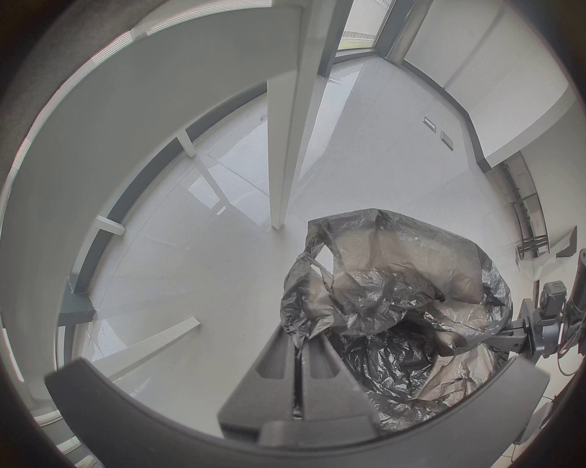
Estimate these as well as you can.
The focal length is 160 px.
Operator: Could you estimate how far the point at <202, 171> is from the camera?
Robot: 43 centimetres
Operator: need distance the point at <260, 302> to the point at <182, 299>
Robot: 21 centimetres
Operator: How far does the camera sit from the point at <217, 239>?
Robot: 39 centimetres
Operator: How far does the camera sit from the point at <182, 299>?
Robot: 34 centimetres
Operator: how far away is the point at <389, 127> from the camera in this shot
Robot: 60 centimetres
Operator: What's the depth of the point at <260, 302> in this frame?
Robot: 37 centimetres
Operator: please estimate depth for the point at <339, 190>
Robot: 47 centimetres
